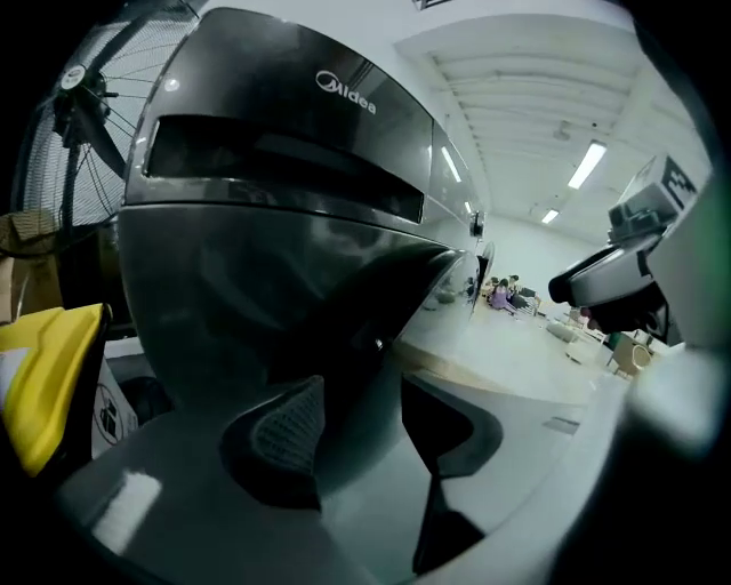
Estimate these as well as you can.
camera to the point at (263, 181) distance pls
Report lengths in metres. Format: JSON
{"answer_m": 0.066}
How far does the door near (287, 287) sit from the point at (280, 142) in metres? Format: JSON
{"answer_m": 0.075}
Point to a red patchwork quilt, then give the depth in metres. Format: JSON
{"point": null, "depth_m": null}
